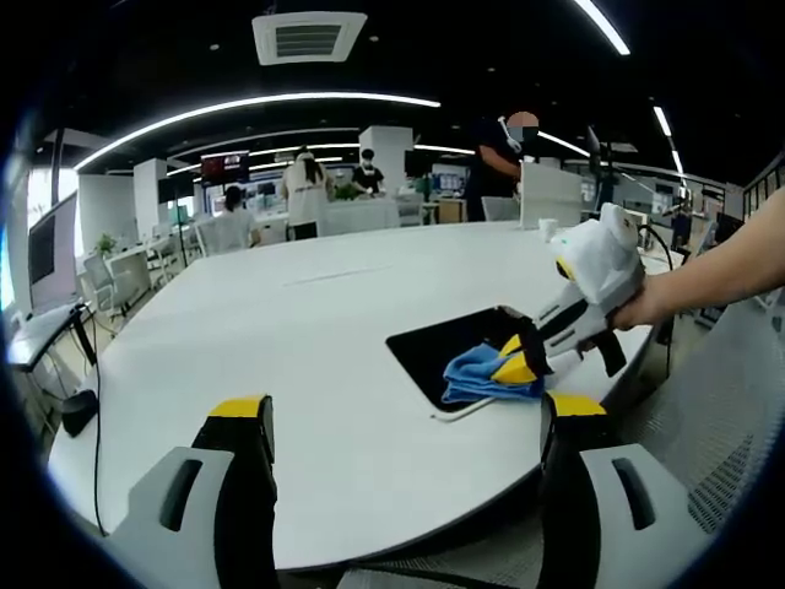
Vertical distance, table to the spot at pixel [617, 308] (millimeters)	121
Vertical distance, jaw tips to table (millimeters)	110
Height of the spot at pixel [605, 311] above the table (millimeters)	119
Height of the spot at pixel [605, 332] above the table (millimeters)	99
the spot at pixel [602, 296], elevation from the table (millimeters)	133
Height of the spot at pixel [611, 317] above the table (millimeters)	113
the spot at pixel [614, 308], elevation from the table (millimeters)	121
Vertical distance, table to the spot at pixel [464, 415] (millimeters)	0
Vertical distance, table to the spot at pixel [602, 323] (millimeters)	107
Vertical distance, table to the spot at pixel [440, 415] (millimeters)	0
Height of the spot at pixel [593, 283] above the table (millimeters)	141
